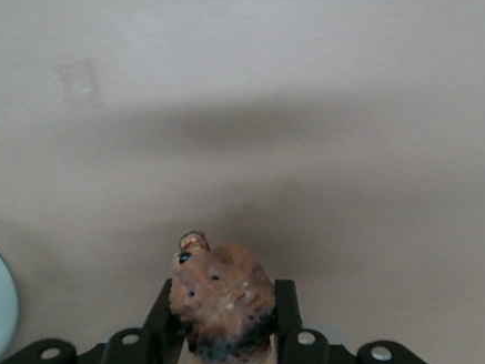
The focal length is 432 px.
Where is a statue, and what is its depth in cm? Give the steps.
Location: (223, 298)
Edges: (178, 318), (273, 316)
Apparent span = √((273 − 178)² + (318 − 316)²) = 95 px
Actual span ≈ 3.1 cm
Depth = focal length × actual span / apparent span = 432 × 3.1 / 95 = 14.1 cm
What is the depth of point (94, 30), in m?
0.25
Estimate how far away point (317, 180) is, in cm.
27.4
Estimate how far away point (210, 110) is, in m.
0.26
